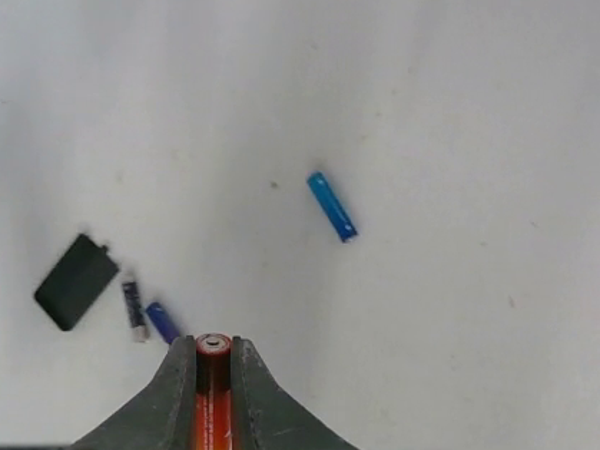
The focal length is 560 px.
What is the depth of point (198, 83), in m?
0.359
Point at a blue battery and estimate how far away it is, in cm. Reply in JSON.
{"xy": [320, 185], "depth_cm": 31.9}
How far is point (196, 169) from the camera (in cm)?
35.4
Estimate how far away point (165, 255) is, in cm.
35.6
